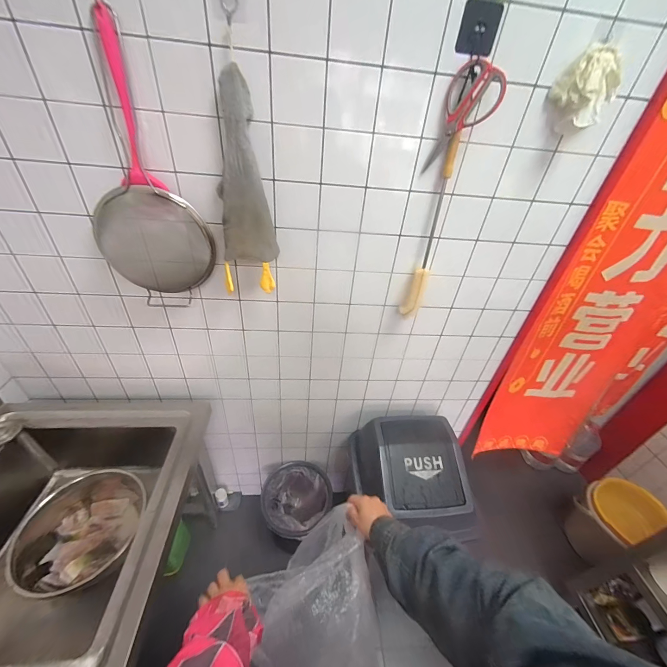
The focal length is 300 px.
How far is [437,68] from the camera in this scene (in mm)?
558

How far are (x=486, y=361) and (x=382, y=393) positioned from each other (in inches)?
15.14

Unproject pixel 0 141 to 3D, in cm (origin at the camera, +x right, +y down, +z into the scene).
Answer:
(-64.8, -37.4, 58.2)

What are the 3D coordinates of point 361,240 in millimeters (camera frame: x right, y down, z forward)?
(71, -231, 741)

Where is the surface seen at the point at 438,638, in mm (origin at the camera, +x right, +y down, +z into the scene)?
(140, 407, 399)

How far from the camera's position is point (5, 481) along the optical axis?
0.790 m

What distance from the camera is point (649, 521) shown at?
142.2 centimetres

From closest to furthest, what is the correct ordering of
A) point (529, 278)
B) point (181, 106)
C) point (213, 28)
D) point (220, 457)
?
point (213, 28)
point (181, 106)
point (529, 278)
point (220, 457)

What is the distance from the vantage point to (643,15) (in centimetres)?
53.5

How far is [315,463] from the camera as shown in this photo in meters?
1.347

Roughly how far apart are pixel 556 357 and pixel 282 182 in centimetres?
115.4

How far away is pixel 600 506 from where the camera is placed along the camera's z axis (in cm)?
149.2

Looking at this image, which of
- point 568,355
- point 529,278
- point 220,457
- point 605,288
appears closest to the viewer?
point 529,278

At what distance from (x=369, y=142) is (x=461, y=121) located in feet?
0.591

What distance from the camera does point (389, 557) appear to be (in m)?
0.467

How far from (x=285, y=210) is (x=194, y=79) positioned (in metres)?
0.270

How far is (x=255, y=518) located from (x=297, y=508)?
0.295 metres

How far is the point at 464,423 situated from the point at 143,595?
1.153 m

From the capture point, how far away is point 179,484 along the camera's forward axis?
2.402 ft

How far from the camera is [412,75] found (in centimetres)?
56.2

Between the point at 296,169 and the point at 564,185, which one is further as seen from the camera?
the point at 564,185

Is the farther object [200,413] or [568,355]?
[568,355]
